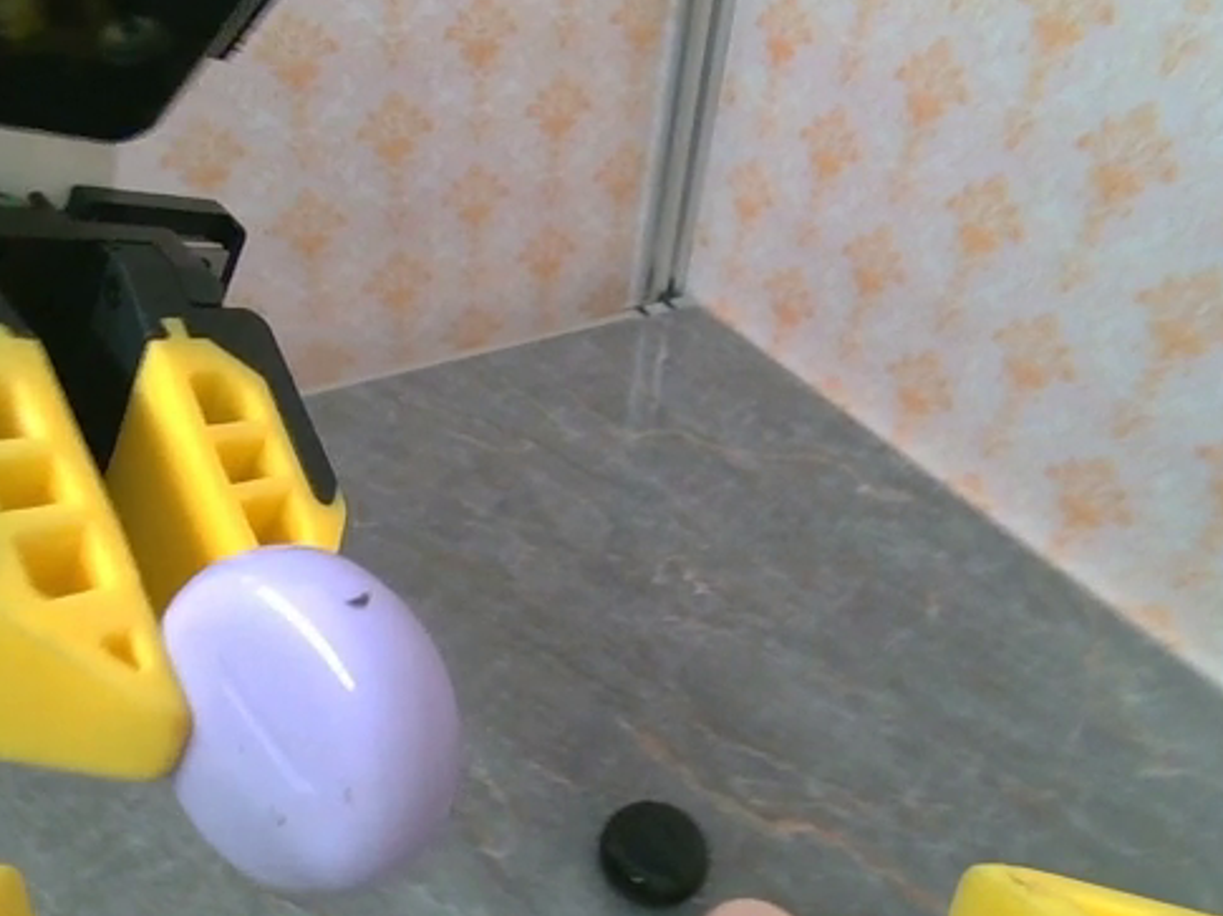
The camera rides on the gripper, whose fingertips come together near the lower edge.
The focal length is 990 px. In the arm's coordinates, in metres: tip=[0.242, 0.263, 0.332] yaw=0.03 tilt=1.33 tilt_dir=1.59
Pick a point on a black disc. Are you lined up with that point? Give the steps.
Black disc: at (654, 849)
Spot straight below the gripper: below the image
Offset right in the image ≈ 0.083 m
Offset up in the image ≈ 0.199 m
Image right, in the arm's axes = (cos(yaw), sin(yaw)) = (cos(0.03), sin(0.03)) = (1.000, 0.030)
Image up, in the arm's axes = (-sin(yaw), cos(yaw)) = (-0.030, 1.000)
Move = offset right × image right + offset up × image up = 0.083 × (1.000, 0.030) + 0.199 × (-0.030, 1.000) = (0.077, 0.201) m
New position = tip + move = (0.242, 0.263) + (0.077, 0.201) = (0.319, 0.464) m
Distance to move = √(0.077² + 0.201²) = 0.215 m
Lined up (within 0.02 m)? 0.215 ≥ 0.02, so no
